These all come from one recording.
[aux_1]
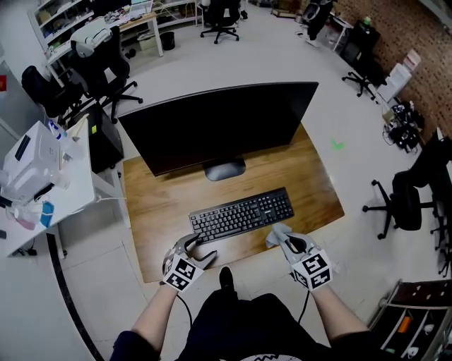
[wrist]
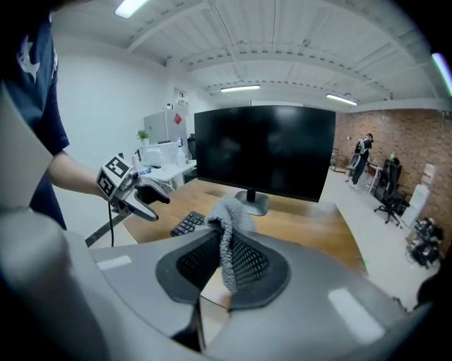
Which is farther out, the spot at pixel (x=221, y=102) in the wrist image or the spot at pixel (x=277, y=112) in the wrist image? spot at pixel (x=221, y=102) in the wrist image
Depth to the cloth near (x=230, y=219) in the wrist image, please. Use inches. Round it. 4
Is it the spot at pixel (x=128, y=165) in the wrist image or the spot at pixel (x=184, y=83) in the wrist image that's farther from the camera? spot at pixel (x=184, y=83) in the wrist image
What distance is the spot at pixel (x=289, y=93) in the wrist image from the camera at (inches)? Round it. 105
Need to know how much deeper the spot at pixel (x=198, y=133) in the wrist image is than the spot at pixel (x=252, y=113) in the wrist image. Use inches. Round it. 5
